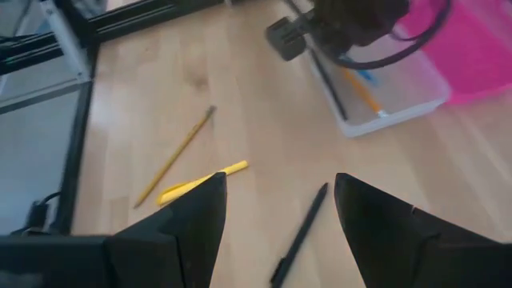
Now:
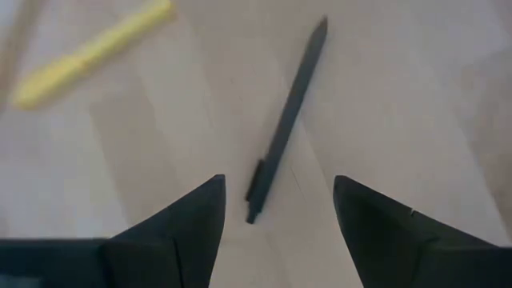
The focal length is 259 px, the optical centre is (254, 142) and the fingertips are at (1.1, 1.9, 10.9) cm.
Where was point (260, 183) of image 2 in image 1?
[280, 272]
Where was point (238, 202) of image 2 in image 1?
[265, 283]
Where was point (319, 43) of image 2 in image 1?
[322, 195]
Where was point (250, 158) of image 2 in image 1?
[276, 256]
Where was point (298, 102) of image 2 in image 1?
[308, 225]
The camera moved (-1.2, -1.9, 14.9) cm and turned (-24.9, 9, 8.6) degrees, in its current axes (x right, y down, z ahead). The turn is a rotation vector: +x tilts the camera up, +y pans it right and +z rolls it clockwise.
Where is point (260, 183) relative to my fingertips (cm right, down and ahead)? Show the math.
Match in image 1: (280, 272)
Lens distortion: small
Without the rotation = (280, 272) rotated by (24.9, -9, -8.6) degrees = (247, 148)
Disparity in y = 148 − 183 = -35 px
Pixels from centre = 148 − 142 = 6 px
Depth = (focal length × move down − pixels from centre × move ahead) ÷ disparity = (259 × (-1.9) − 6 × 14.9) ÷ (-35) = (-492.1 − 89.4) ÷ (-35) = -581.5 ÷ (-35) = 16.6 cm
Right of the camera = (x − centre x) × depth ÷ focal length = (260 − 254) × 16.6 ÷ 259 = 0.4 cm
Down from the camera = (y − centre y) × depth ÷ focal length = (183 − 142) × 16.6 ÷ 259 = 2.6 cm
Offset = (right, down, depth) − fingertips = (0.4, 2.6, 16.6) − (1.1, 1.9, 10.9) = (-0.7, 0.7, 5.7) cm
Would closing now pinch that exact spot? no
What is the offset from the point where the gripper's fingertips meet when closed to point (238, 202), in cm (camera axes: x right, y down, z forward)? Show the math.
Match in image 1: (265, 283)
Lens distortion: small
Without the rotation = (265, 283) rotated by (24.9, -9, -8.6) degrees = (235, 159)
Disparity in y = 159 − 202 = -43 px
Pixels from centre = 159 − 142 = 17 px
Depth = (focal length × move down − pixels from centre × move ahead) ÷ disparity = (259 × (-1.9) − 17 × 14.9) ÷ (-43) = (-492.1 − 253.3) ÷ (-43) = -745.4 ÷ (-43) = 17.3 cm
Right of the camera = (x − centre x) × depth ÷ focal length = (238 − 254) × 17.3 ÷ 259 = -1.1 cm
Down from the camera = (y − centre y) × depth ÷ focal length = (202 − 142) × 17.3 ÷ 259 = 4.0 cm
Offset = (right, down, depth) − fingertips = (-1.1, 4.0, 17.3) − (1.1, 1.9, 10.9) = (-2.2, 2.1, 6.4) cm
Would closing now pinch that exact spot? no
